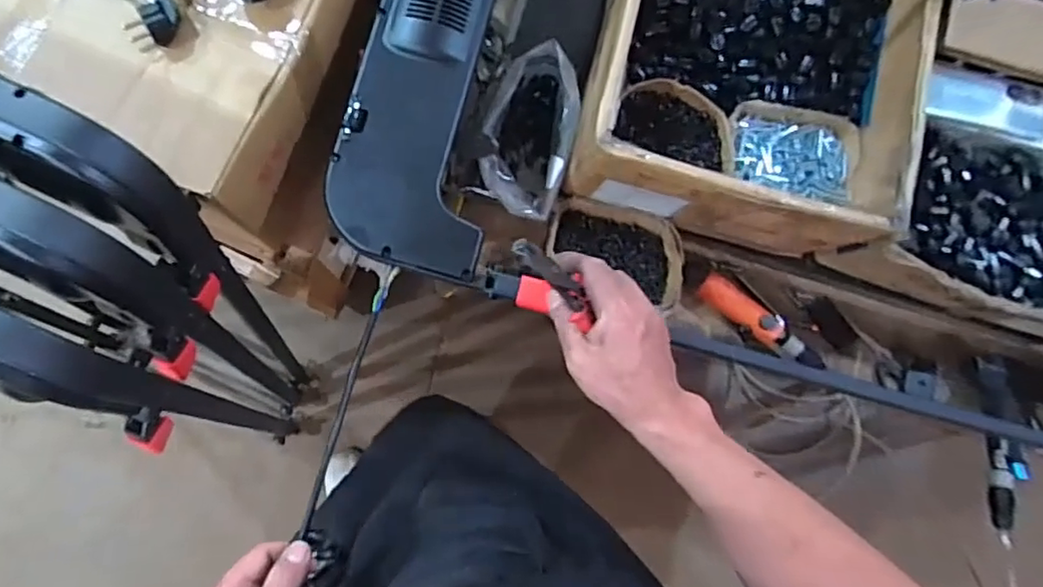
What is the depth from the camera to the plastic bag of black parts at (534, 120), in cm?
79.1
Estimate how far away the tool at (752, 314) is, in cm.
81.1
